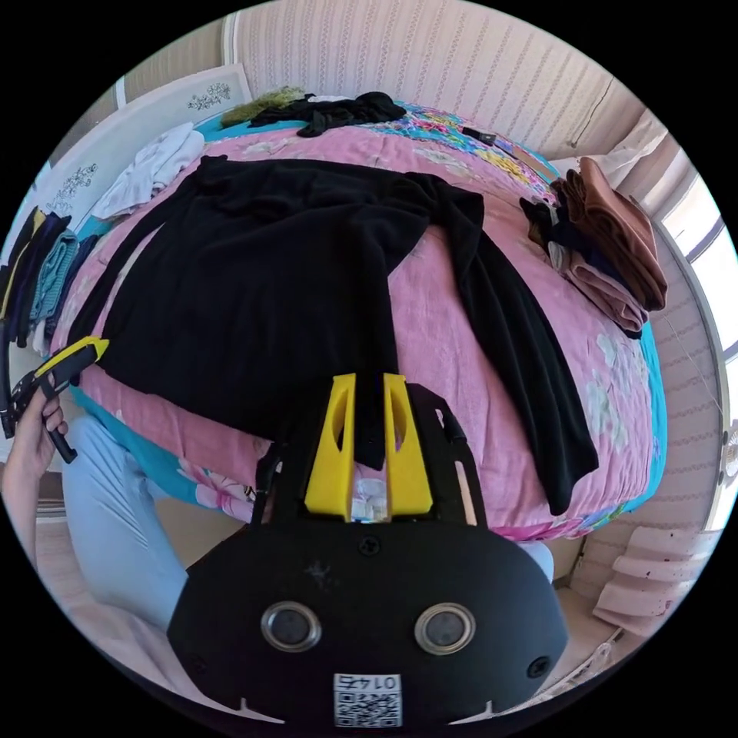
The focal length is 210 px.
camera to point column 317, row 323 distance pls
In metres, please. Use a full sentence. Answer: The estimated depth of point column 317, row 323 from the camera is 0.19 m.
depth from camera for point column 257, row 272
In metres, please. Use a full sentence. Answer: The camera sees point column 257, row 272 at a depth of 0.20 m.
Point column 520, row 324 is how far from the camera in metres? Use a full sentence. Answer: The camera sees point column 520, row 324 at a depth of 0.20 m.
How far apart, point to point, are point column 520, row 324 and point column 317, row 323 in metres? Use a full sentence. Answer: The vector from point column 520, row 324 to point column 317, row 323 has a length of 0.21 m.
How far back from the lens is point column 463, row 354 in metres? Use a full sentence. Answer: The estimated depth of point column 463, row 354 from the camera is 0.20 m.
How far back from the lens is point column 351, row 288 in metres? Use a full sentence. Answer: Point column 351, row 288 has a depth from the camera of 0.19 m.
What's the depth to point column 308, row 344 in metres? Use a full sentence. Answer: The distance from the camera to point column 308, row 344 is 0.18 m.
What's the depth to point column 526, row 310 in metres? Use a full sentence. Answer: From the lens, point column 526, row 310 is about 0.21 m away.
